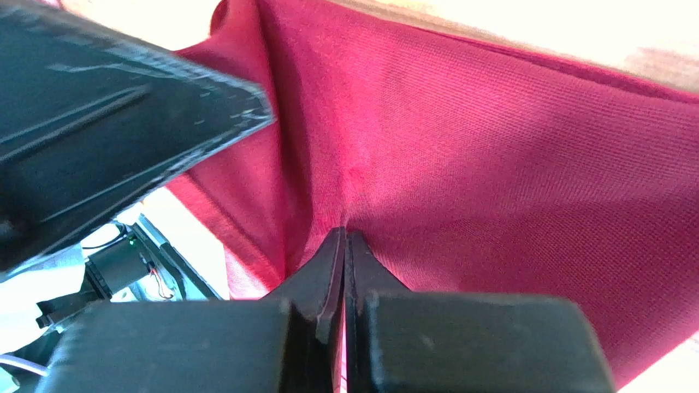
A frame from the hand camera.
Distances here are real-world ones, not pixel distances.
<question>Between the spot at pixel (568, 269) and the spot at pixel (245, 172), what's the distance?</question>
<answer>Approx. 104 mm.</answer>
<question>Which is nearer in depth, the spot at pixel (568, 269) or the spot at pixel (270, 69)?</question>
<answer>The spot at pixel (568, 269).</answer>
<question>Find the distance between the spot at pixel (487, 287) and the camera.</question>
<answer>Approx. 111 mm.</answer>
